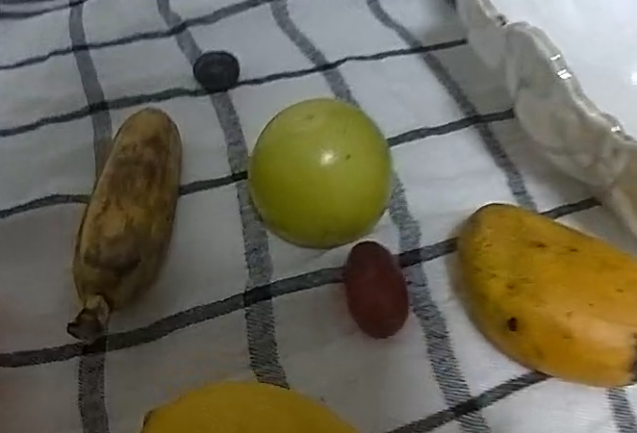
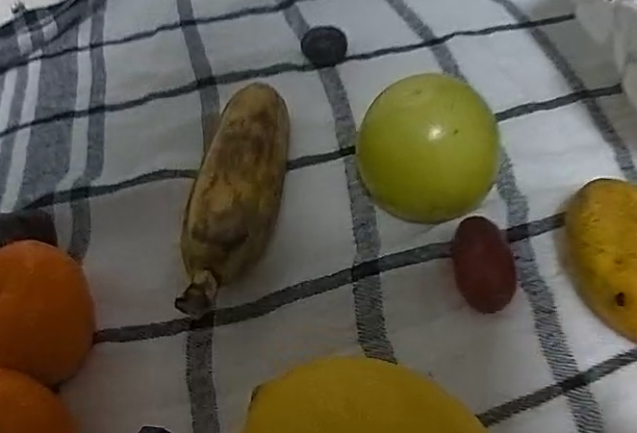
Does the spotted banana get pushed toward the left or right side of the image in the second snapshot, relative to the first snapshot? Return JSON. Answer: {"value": "right"}
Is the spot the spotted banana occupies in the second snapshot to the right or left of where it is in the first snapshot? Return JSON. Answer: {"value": "right"}
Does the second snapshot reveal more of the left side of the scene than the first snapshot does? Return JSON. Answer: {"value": "yes"}
